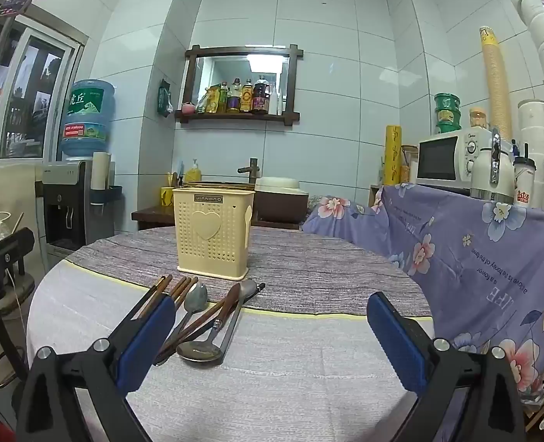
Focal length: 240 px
For this image, determine the depth of the surface at (156, 131). Estimated at 115.6 centimetres.
Is the surface at (320, 93) further back in the scene than the surface at (460, 315)? (Y/N) Y
need distance the surface at (320, 93) to the surface at (330, 198) They're about 77.3 centimetres apart.
How far off is the surface at (122, 247) from whoever took this picture? Somewhere near 51.4 centimetres.
Who's farther from the camera here, the surface at (330, 198) or the surface at (261, 421)? The more distant is the surface at (330, 198).
Depth reading at the surface at (471, 216)? 53.5 centimetres or so.
